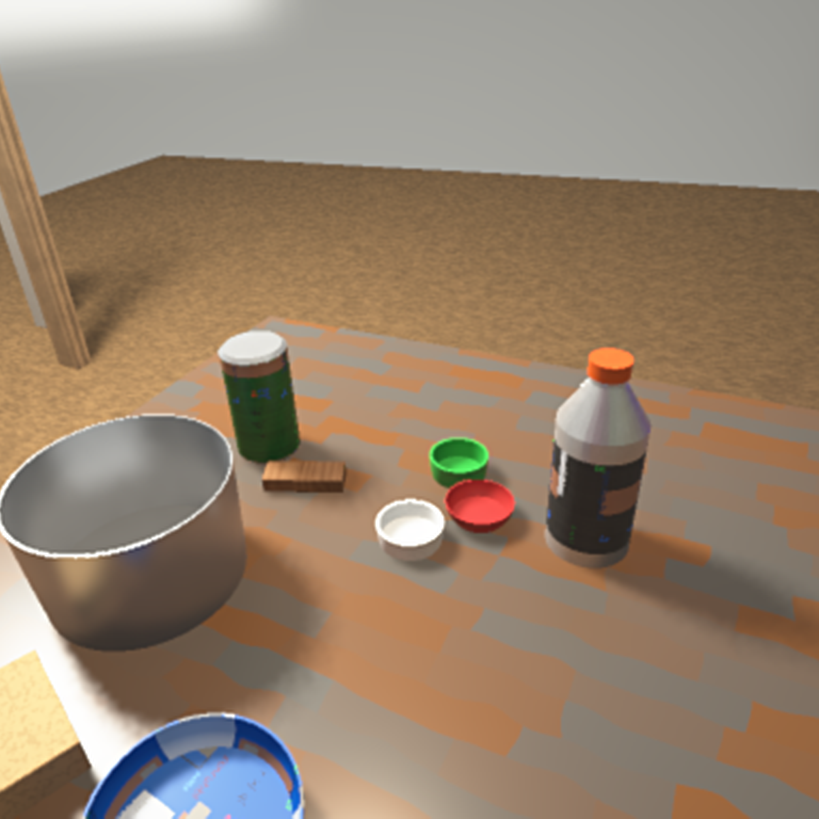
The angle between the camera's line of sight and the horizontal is 32 deg.
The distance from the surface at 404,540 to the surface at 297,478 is 0.125 m.
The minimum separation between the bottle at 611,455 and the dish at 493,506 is 0.028 m.
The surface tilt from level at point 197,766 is 0 deg.
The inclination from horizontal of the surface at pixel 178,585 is 87 deg.
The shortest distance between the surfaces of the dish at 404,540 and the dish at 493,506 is 0.009 m.
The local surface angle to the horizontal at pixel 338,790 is 0 deg.
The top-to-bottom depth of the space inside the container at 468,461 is 0.020 m.
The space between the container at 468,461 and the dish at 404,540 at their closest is 0.046 m.
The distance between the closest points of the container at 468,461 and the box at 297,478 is 0.082 m.
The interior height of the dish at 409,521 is 0.017 m.
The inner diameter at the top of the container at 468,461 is 0.050 m.
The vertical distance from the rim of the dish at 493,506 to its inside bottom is 0.015 m.
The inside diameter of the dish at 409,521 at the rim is 0.053 m.
